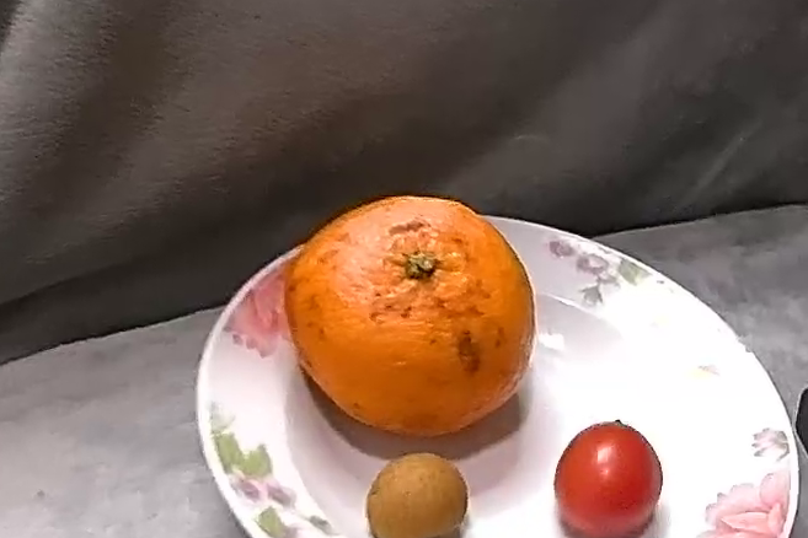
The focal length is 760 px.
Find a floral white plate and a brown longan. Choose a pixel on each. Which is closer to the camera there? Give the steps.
Floral white plate: pixel (737, 408), depth ~ 23.4 cm
Brown longan: pixel (417, 502), depth ~ 19.5 cm
Depths: 19.5 < 23.4
Answer: brown longan
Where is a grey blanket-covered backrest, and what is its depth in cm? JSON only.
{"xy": [146, 39], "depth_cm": 19.4}
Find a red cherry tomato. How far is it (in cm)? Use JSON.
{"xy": [608, 482], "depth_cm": 20.2}
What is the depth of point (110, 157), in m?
0.211
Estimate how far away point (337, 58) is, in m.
0.230
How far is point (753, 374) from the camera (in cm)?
23.9
